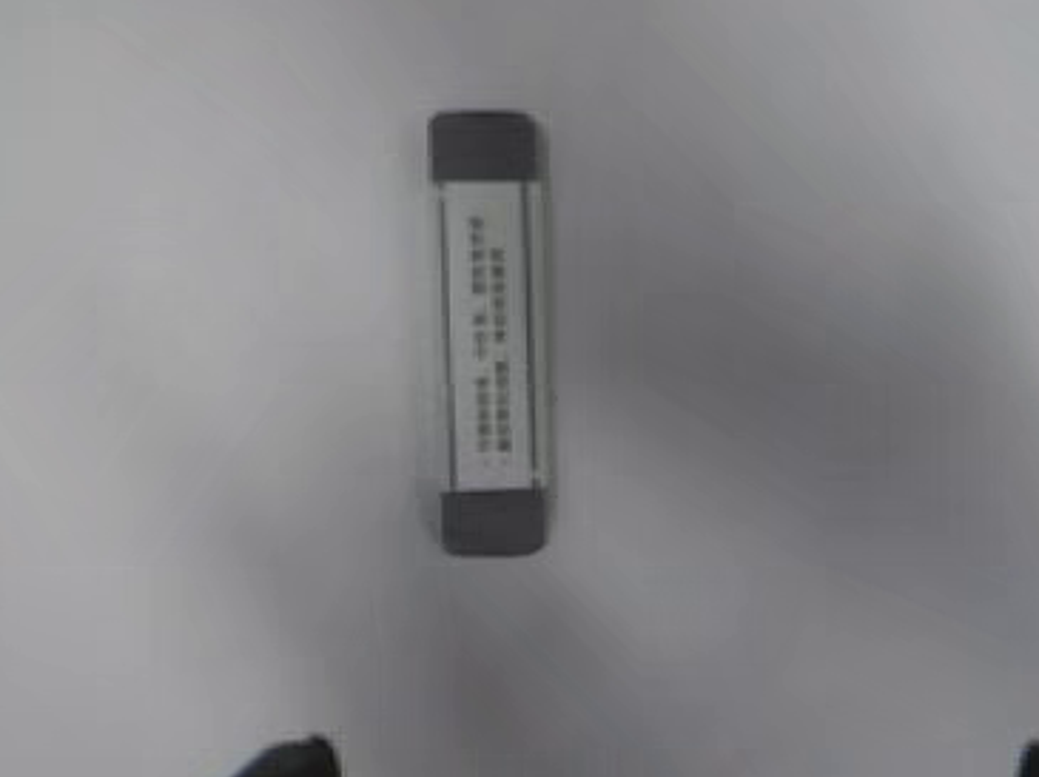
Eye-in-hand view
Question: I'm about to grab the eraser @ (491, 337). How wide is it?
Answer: around 0.6 inches

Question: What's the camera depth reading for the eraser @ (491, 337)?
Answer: around 7.8 inches

